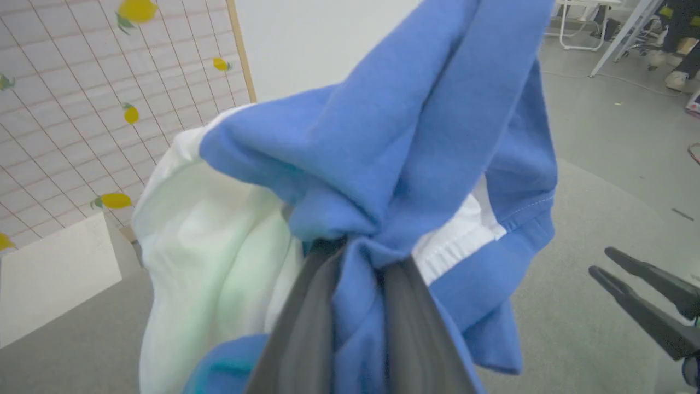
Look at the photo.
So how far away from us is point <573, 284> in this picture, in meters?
Seen from the camera, point <573, 284> lies at a depth of 0.332 meters.

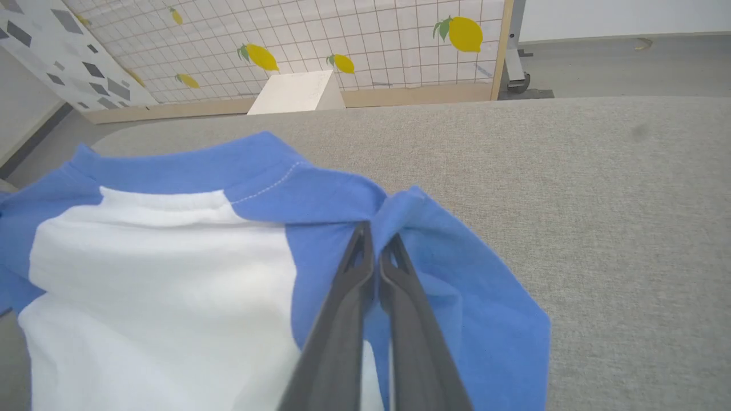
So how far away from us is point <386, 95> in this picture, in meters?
Seen from the camera, point <386, 95> lies at a depth of 0.881 meters.

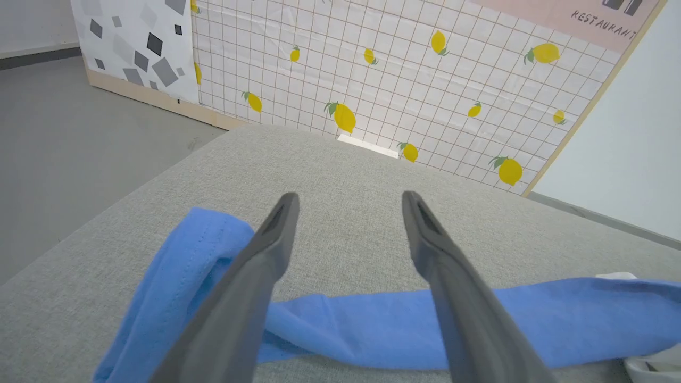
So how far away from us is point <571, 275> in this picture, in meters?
Seen from the camera, point <571, 275> lies at a depth of 0.269 meters.

